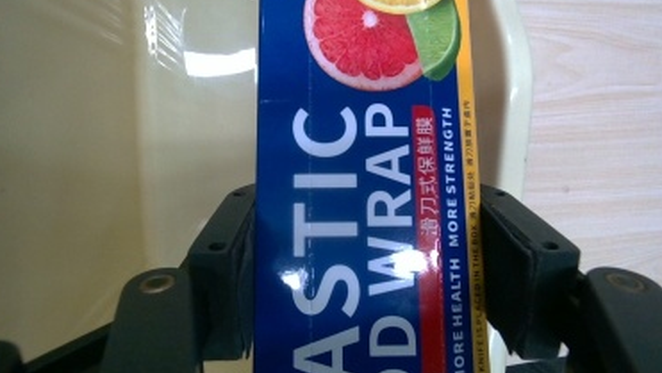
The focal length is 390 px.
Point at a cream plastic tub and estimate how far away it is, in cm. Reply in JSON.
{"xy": [102, 61], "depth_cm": 18.9}
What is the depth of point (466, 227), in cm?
8.6
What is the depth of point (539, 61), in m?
0.284
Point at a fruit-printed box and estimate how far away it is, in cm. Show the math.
Position in the image: (372, 320)
Opposite edges: (257, 187), (477, 187)
Size in the image = 477 - 257 = 220 px
True size ≈ 4.9 cm
Depth = focal length · true size / size in the image = 390 · 4.9 / 220 = 8.7 cm
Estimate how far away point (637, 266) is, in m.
0.340
